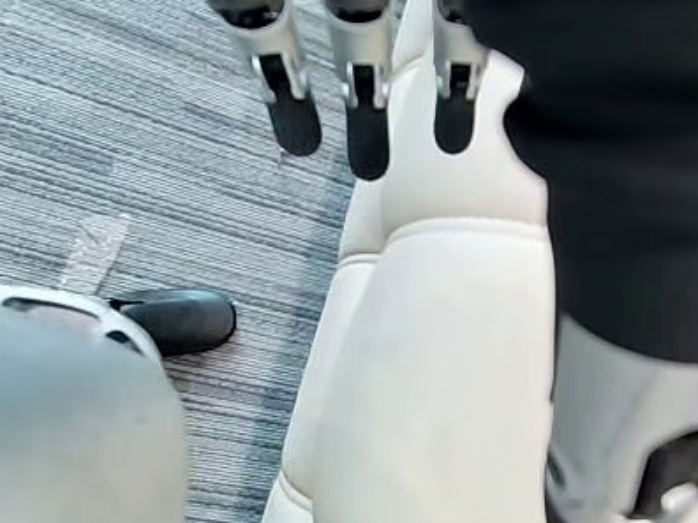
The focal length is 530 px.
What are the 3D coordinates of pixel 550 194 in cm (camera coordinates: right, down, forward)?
(2.4, -0.8, 6.0)

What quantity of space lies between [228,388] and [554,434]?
0.552 metres

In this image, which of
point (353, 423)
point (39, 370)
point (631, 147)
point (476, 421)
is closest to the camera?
point (631, 147)

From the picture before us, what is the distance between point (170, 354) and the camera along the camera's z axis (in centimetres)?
58.1

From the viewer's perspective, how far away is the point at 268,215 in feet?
2.075

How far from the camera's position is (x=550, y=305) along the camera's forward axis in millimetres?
262

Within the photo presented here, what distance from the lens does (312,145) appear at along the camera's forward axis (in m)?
0.184

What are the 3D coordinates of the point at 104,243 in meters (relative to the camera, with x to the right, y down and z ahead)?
(-0.248, -0.019, 0.591)

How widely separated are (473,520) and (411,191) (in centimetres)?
21.0

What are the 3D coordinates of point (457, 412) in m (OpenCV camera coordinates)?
(0.056, 0.077, 0.267)

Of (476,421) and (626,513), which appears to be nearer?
(626,513)

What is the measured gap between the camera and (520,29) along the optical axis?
0.053 meters

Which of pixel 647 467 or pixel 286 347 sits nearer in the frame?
pixel 647 467

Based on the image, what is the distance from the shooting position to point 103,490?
15.8 cm

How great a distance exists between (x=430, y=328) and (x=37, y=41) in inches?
21.94

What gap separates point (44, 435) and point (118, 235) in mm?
474

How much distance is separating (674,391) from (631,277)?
17 millimetres

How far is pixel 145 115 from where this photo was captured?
2.038 feet

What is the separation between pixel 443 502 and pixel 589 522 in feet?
0.644

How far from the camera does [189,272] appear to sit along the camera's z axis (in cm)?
60.4

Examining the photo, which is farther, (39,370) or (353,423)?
(353,423)

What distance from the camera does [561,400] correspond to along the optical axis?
0.073m

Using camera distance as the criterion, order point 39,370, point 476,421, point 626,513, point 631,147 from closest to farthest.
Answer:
point 631,147 → point 626,513 → point 39,370 → point 476,421
